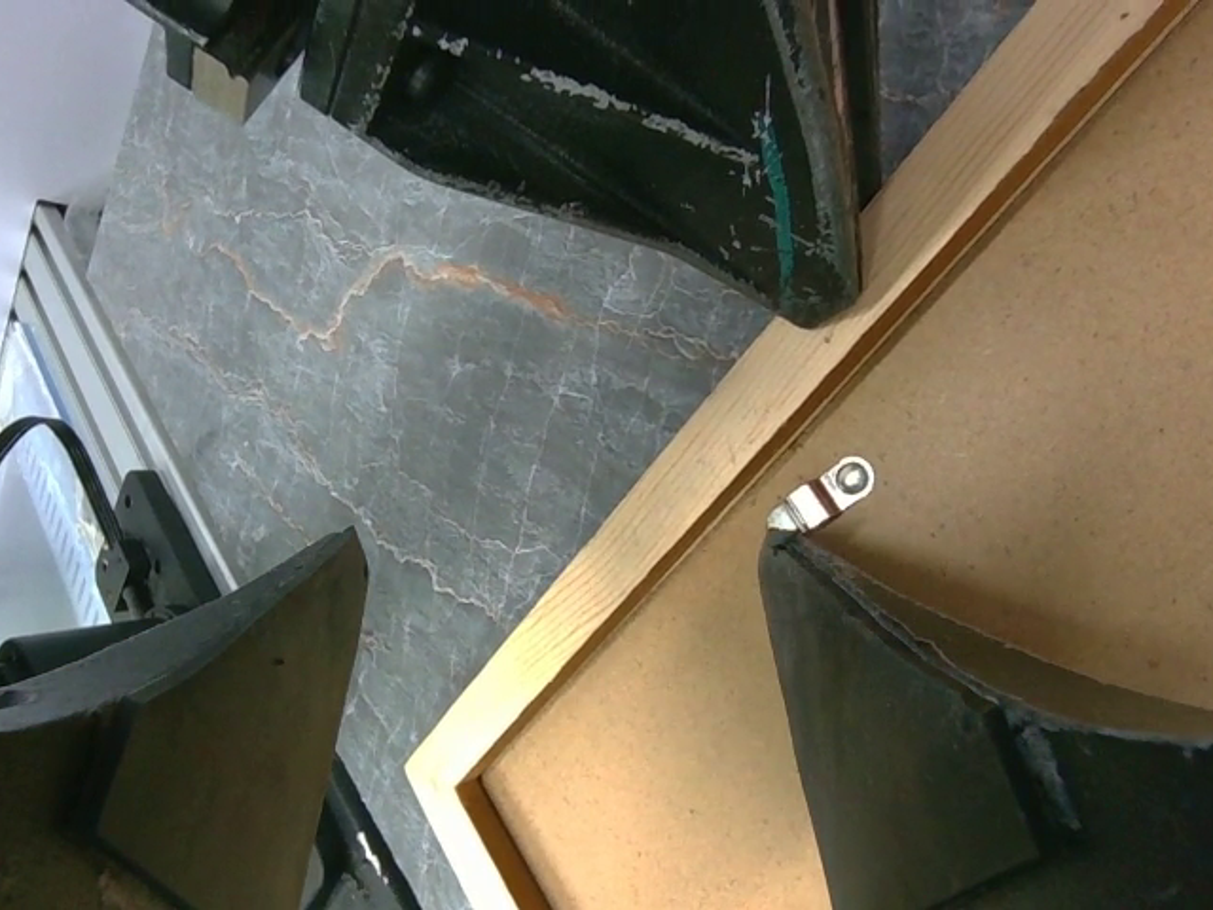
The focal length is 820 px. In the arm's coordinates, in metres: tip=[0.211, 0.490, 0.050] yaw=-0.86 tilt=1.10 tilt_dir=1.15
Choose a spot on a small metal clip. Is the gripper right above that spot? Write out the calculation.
Small metal clip: at (812, 507)
Spot straight below the gripper: (630, 544)
Offset right in the picture ≈ 0.036 m
Offset up in the picture ≈ 0.007 m
Picture right, in the arm's axes = (cos(yaw), sin(yaw)) = (cos(-0.86), sin(-0.86)) = (0.652, -0.758)
Picture up, in the arm's axes = (-sin(yaw), cos(yaw)) = (0.758, 0.652)
Move = offset right × picture right + offset up × picture up = 0.036 × (0.652, -0.758) + 0.007 × (0.758, 0.652) = (0.029, -0.023) m
Target = tip + move = (0.211, 0.490) + (0.029, -0.023) = (0.240, 0.467) m
Length of the move = √(0.029² + (-0.023)²) = 0.037 m
Lined up (within 0.02 m)? 0.037 ≥ 0.02, so no
